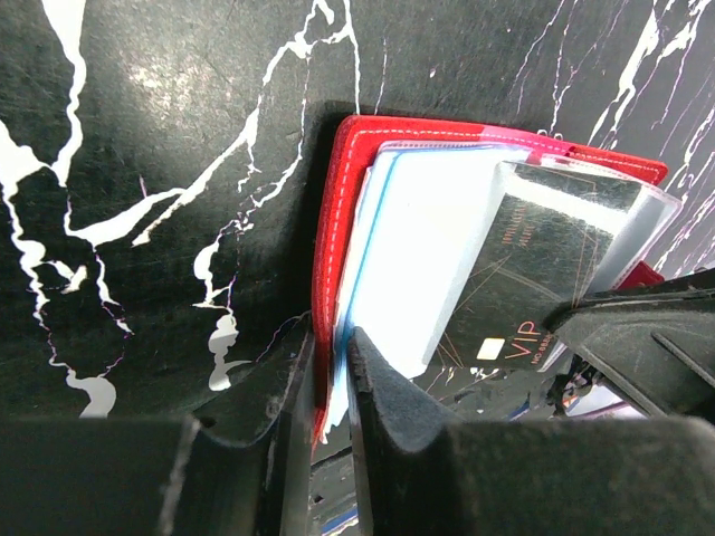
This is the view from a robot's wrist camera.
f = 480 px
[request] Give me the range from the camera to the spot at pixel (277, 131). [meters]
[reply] 0.104 m
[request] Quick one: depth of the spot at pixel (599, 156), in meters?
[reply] 0.185 m
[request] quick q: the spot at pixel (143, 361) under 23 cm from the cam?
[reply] Yes
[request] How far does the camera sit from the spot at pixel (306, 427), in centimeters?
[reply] 11.2 cm
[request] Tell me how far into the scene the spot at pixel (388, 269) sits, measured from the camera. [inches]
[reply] 5.8 in
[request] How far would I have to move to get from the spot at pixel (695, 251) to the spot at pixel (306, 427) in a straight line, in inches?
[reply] 20.6 in
